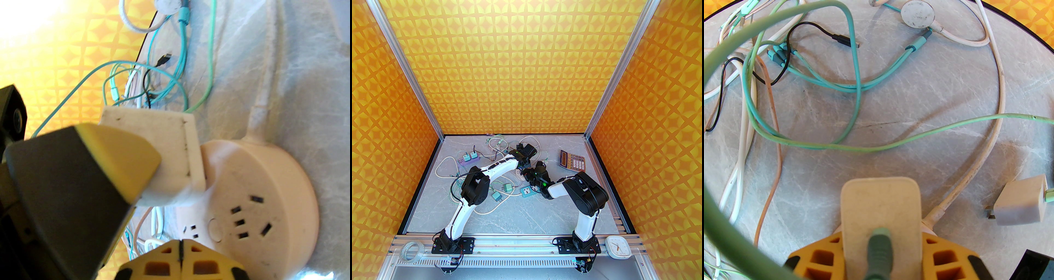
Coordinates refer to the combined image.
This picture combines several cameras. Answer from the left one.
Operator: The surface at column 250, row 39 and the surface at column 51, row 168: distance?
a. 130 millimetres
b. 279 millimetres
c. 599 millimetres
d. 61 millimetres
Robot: a. 130 millimetres
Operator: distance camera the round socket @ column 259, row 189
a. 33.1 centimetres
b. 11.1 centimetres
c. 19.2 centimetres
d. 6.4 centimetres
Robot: d. 6.4 centimetres
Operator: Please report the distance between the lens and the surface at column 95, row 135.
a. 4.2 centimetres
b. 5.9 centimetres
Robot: b. 5.9 centimetres
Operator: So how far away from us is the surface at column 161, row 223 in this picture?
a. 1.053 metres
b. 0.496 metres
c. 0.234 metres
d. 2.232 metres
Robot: c. 0.234 metres
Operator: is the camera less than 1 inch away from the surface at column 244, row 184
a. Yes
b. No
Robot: b. No
